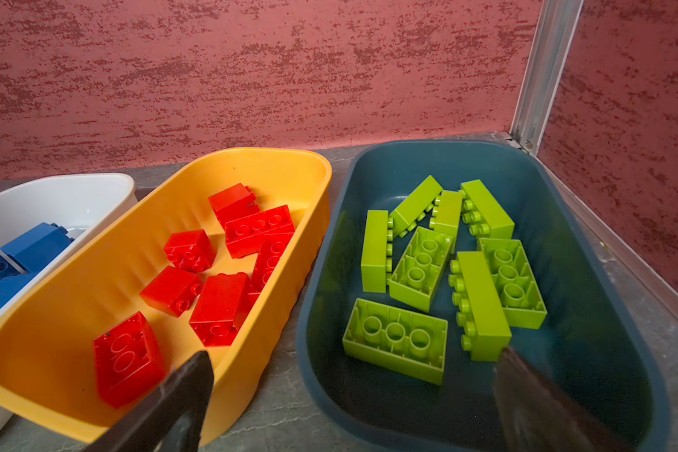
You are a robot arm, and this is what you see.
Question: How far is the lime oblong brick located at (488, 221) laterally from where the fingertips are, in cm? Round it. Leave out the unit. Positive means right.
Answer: 12

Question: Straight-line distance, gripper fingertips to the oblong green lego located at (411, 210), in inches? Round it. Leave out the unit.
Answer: 7

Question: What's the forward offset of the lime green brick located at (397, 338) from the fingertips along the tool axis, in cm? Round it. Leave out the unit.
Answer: 7

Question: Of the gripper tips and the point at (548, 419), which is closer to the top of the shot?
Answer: the gripper tips

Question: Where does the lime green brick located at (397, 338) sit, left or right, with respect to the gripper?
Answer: right

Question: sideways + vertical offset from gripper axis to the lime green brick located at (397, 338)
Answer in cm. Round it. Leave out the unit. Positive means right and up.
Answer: 4, -8

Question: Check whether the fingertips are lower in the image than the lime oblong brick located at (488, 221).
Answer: yes

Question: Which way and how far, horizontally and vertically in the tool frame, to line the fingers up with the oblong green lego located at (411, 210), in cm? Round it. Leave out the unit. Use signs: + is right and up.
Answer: 6, -4

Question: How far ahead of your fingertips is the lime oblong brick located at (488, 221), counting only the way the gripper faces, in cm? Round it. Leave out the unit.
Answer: 15

